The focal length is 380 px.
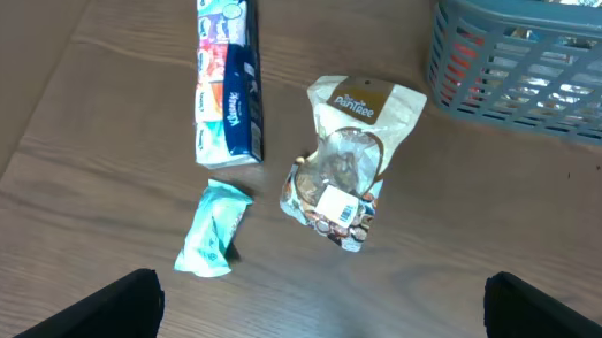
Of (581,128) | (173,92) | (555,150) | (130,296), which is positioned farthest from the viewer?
(173,92)

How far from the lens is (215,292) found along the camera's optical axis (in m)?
0.49

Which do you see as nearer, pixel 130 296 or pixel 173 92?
pixel 130 296

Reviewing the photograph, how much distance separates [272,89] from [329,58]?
96 mm

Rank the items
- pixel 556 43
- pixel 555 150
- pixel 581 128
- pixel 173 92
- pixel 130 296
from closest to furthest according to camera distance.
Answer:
pixel 130 296, pixel 556 43, pixel 581 128, pixel 555 150, pixel 173 92

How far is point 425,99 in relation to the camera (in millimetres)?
458

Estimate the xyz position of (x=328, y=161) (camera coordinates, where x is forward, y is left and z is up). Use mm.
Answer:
(473, -35, 10)

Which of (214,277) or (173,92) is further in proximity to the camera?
(173,92)

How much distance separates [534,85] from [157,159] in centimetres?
47.8

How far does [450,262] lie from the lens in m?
0.45

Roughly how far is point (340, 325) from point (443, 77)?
1.031ft

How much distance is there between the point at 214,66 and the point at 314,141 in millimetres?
166

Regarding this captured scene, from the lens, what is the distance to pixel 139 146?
556mm

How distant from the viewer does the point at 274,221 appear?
499 mm

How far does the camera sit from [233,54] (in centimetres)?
49.8

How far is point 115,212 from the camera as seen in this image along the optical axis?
0.54 meters

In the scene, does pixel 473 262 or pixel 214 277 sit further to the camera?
pixel 214 277

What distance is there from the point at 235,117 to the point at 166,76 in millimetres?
176

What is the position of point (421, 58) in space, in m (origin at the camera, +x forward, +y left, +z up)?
(0.523, -0.174, 0.160)

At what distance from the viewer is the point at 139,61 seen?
0.59 m

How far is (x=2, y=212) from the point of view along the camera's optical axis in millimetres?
564

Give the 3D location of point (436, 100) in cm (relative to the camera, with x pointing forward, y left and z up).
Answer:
(46.8, -17.4, 8.8)

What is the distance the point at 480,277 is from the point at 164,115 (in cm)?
48.5
